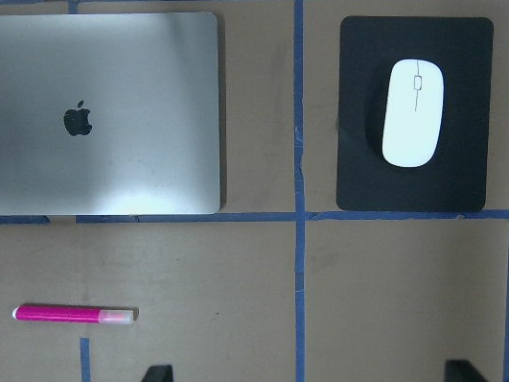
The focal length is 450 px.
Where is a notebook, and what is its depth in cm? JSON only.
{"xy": [89, 39], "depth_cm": 47.7}
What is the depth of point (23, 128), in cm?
48.4
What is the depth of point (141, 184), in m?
0.49
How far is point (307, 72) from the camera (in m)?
0.49
